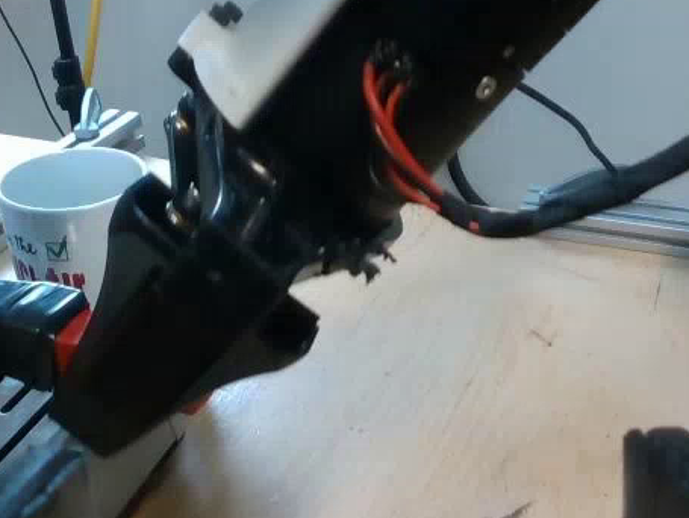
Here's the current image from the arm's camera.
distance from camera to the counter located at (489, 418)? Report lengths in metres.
0.468 m

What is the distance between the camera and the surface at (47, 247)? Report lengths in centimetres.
48.0 cm

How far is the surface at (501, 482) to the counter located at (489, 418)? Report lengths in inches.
1.8 in

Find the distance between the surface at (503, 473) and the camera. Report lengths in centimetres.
43.3 cm

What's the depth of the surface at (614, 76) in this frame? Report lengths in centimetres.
107.8 cm

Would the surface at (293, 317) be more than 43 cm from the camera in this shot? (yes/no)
no

